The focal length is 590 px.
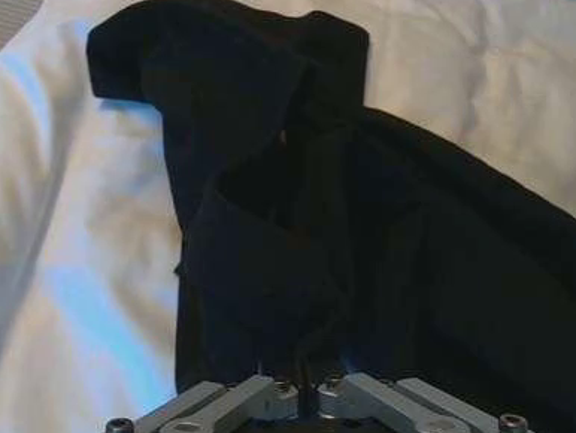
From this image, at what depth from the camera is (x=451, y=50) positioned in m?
0.530

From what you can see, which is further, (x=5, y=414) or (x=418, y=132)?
(x=418, y=132)

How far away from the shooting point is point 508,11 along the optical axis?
594mm

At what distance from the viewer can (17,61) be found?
446 mm

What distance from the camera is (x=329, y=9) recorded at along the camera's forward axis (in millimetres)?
533

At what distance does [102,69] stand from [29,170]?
9.2 cm

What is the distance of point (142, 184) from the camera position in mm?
404

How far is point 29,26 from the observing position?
474 mm

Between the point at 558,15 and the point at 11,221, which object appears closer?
the point at 11,221

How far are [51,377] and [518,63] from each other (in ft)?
1.552

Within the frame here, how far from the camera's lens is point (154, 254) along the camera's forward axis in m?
0.375

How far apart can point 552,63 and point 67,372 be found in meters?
0.498

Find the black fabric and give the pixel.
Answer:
[412, 241]

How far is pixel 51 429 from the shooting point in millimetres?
315

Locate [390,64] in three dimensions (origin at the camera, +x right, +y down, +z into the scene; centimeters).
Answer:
(8.4, -12.6, 49.6)

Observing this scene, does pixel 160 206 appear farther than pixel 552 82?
No

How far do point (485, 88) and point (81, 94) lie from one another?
0.335 m

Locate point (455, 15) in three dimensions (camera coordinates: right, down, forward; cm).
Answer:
(15.8, -19.0, 56.6)
